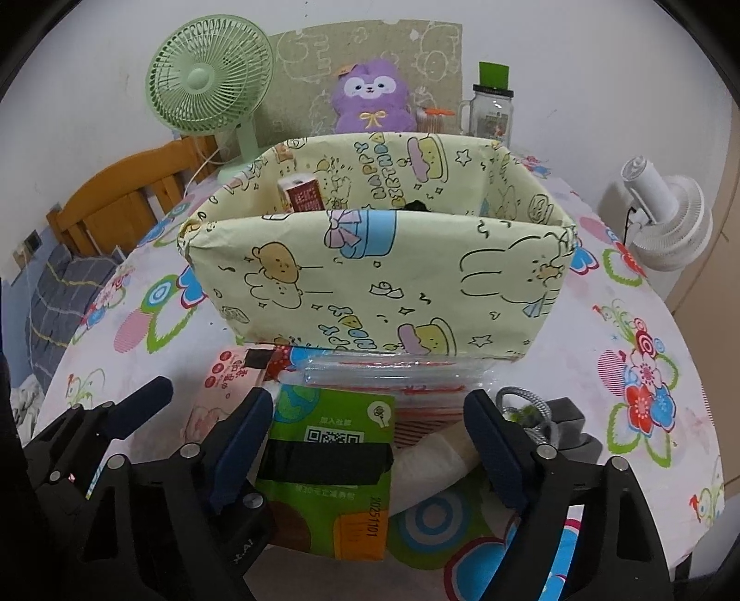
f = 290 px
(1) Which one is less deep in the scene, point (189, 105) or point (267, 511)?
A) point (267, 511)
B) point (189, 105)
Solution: A
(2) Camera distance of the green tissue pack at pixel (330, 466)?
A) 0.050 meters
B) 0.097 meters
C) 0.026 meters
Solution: B
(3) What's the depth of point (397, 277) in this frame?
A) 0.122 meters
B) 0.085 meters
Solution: A
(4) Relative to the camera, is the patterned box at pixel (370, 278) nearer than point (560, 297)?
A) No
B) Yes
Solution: B
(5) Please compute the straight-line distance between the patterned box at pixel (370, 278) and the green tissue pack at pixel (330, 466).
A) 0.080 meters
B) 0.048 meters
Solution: A
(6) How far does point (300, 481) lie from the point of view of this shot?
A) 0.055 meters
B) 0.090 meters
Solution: B
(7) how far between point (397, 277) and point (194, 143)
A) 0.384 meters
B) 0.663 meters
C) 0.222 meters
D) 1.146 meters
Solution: B
